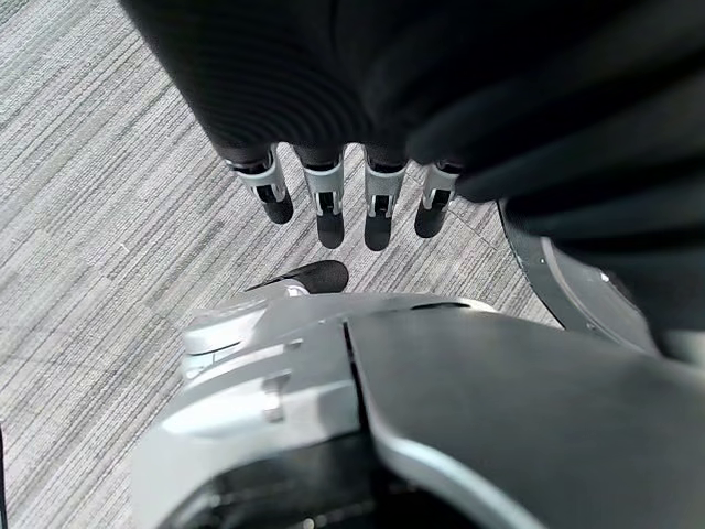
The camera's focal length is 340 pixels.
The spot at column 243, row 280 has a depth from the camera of 0.518 m.
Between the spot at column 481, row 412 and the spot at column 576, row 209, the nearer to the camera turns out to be the spot at column 576, row 209.
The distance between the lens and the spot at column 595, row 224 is 0.064 m.
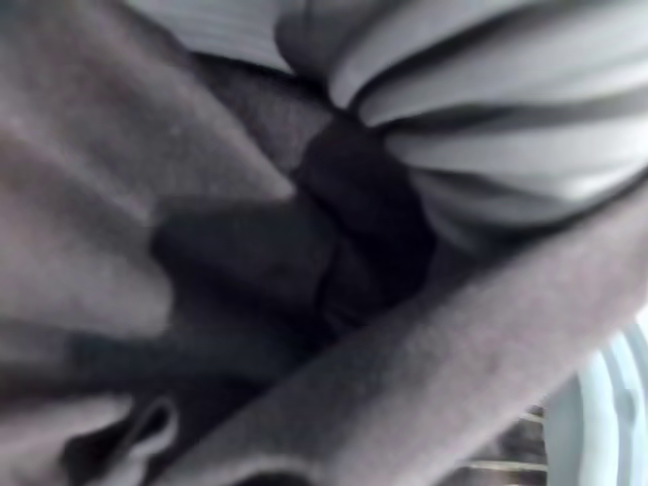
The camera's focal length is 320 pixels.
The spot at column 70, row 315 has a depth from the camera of 0.071 m.
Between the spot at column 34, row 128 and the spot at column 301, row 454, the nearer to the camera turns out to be the spot at column 301, row 454.
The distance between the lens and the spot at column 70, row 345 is 0.071 m.
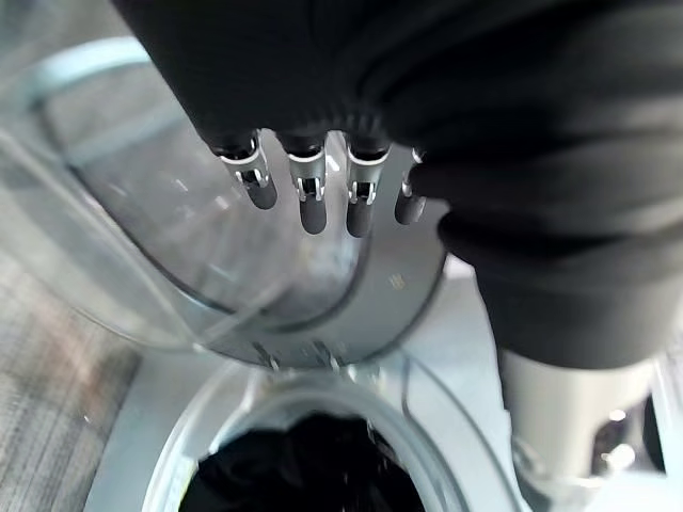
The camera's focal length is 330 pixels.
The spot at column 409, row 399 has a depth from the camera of 0.309 m.
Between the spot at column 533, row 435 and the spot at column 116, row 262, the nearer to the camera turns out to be the spot at column 533, row 435.
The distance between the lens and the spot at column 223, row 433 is 0.422 m.
